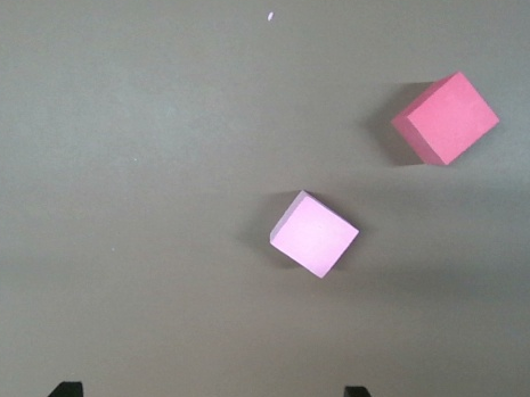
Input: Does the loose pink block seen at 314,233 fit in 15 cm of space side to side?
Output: yes
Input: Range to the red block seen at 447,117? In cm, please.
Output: around 40.2 cm
